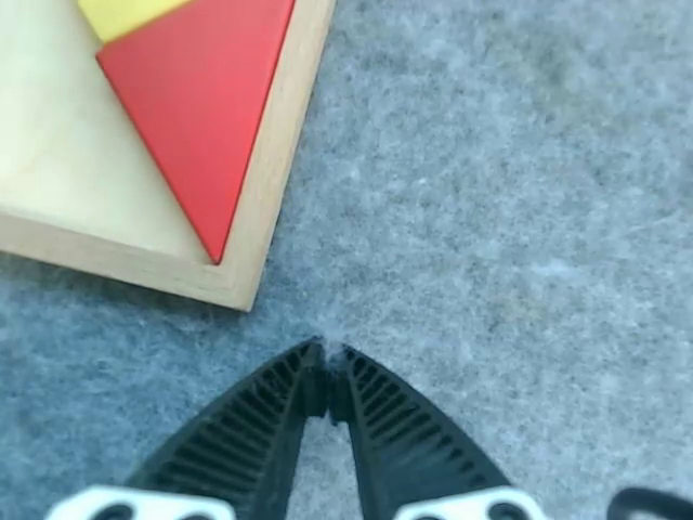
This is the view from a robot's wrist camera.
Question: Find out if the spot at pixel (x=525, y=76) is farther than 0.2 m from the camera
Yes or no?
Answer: No.

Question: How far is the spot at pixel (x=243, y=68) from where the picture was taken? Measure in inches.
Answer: 5.3 in, roughly.

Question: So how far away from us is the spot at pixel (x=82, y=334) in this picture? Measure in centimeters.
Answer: 13.3 cm or so.

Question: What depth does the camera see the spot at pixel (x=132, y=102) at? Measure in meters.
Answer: Close to 0.133 m.

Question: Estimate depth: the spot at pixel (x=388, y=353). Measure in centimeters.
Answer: I'd estimate 13.6 cm.

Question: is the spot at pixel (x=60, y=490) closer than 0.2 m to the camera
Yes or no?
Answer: Yes.

